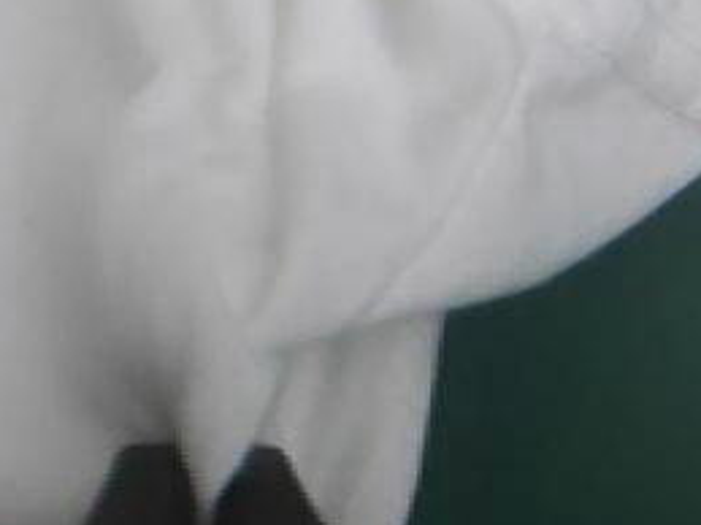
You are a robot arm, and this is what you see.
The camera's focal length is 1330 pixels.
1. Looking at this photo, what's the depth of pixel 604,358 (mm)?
210
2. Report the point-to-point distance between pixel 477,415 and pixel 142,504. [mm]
115
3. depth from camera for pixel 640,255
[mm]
205
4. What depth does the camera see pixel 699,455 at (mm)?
213
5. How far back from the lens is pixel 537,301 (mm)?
208
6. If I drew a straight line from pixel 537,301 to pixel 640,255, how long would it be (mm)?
16
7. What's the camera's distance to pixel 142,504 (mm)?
104
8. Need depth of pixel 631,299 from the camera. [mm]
207
